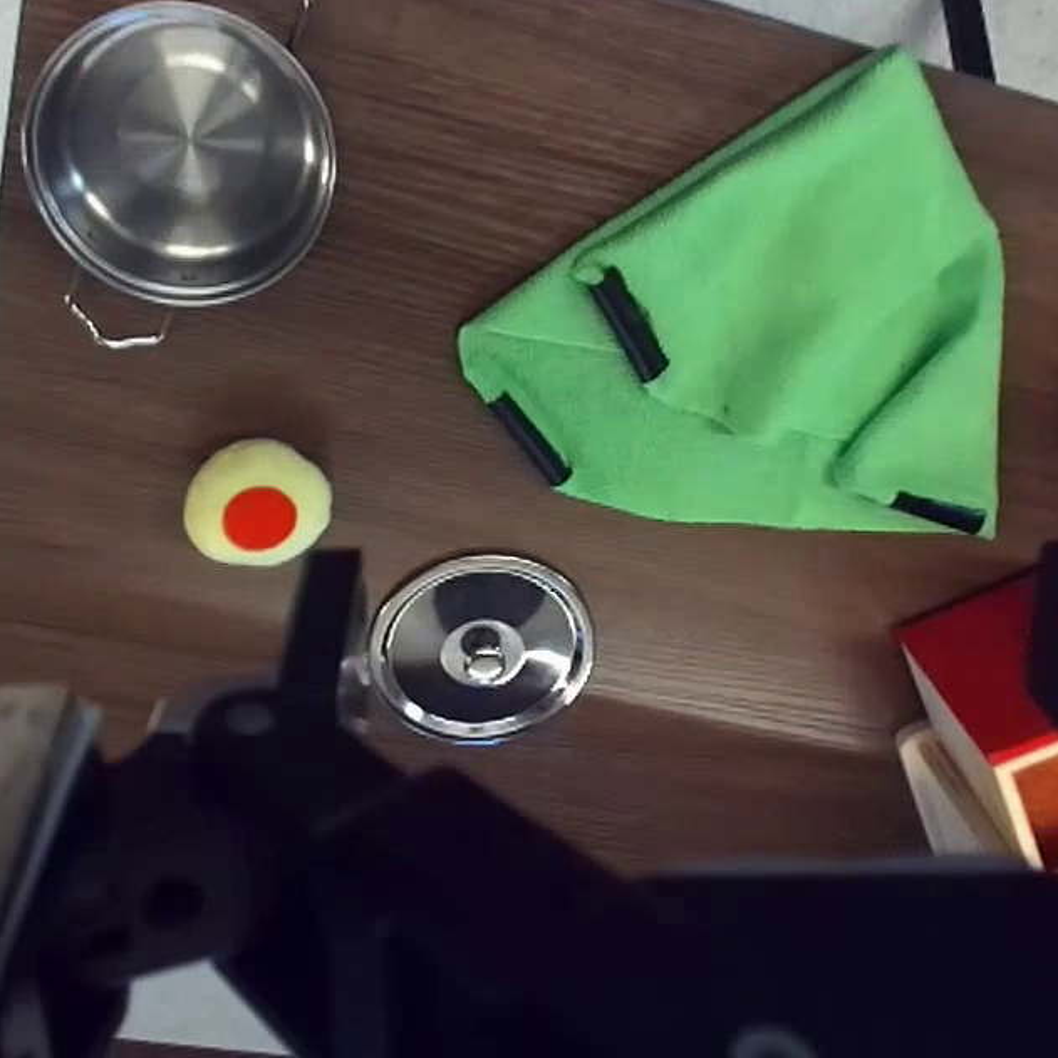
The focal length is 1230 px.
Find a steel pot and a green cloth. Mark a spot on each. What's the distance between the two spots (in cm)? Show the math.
Steel pot: pixel (180, 124), depth ≈ 41.3 cm
Green cloth: pixel (805, 259), depth ≈ 45.7 cm
Gap in the image plane ≈ 22.4 cm
Depth gap = 45.7 − 41.3 = 4.4 cm
Total distance = √(gap in the image plane² + depth gap²) = √(22.4² + 4.4²) = 22.8 cm
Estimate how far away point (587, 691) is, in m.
0.549
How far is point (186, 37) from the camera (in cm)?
39.8
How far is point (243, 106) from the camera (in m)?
0.413
